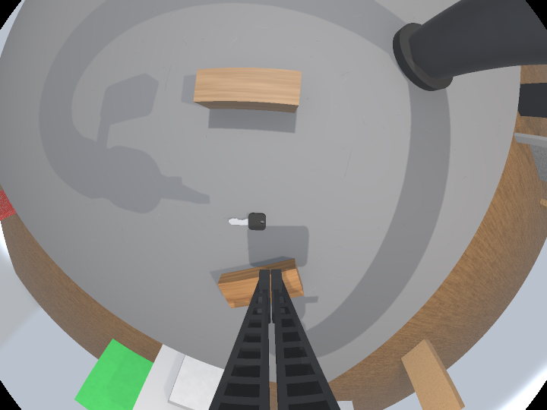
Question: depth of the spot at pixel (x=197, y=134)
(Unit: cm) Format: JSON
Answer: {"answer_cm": 19.7}

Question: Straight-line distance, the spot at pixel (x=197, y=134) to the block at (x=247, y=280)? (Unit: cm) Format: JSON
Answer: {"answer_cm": 17.4}

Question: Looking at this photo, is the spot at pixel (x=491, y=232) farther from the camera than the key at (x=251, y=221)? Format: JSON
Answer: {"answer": true}

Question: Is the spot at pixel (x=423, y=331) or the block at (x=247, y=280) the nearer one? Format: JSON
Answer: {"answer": "block at (x=247, y=280)"}

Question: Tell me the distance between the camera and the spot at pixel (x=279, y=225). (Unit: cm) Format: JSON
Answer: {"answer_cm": 22.6}

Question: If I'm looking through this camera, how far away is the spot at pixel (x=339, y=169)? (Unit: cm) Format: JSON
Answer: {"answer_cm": 20.5}

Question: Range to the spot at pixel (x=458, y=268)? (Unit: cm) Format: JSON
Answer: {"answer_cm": 106.7}

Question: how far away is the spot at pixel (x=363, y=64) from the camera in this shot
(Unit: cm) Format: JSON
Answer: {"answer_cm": 16.7}

